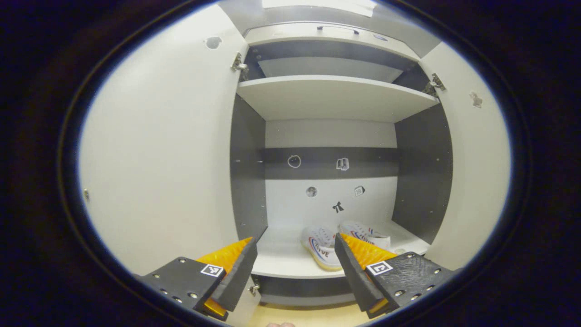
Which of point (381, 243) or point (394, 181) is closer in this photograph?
point (381, 243)

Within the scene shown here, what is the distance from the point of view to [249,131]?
37.5 centimetres

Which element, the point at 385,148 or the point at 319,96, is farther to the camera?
the point at 385,148

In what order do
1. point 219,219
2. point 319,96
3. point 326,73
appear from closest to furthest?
1. point 219,219
2. point 319,96
3. point 326,73

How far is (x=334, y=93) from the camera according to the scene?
30.8cm

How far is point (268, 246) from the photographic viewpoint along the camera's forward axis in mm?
382

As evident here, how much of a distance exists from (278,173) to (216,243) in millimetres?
371

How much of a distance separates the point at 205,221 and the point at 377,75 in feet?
2.279

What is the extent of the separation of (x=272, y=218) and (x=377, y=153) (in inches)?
19.81

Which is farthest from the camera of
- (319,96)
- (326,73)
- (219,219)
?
(326,73)

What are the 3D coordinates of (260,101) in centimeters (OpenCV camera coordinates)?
(-8.1, -19.3, 35.4)

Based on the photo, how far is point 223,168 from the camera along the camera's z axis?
0.228 m

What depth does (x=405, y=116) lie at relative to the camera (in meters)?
0.367

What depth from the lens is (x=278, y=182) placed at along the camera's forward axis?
20.89 inches

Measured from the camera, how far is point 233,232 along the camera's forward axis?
24.3cm

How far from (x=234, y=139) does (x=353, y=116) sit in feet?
1.345

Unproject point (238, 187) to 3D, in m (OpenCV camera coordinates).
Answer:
(-0.120, 0.061, 0.318)

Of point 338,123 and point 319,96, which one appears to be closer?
point 319,96

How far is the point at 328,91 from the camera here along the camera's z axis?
0.299 metres

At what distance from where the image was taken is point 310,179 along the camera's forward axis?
0.520 metres

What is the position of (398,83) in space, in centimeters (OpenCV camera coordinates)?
(41.6, -35.4, 35.1)

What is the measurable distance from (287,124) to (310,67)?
10.24 inches

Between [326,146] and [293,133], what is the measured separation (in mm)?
129
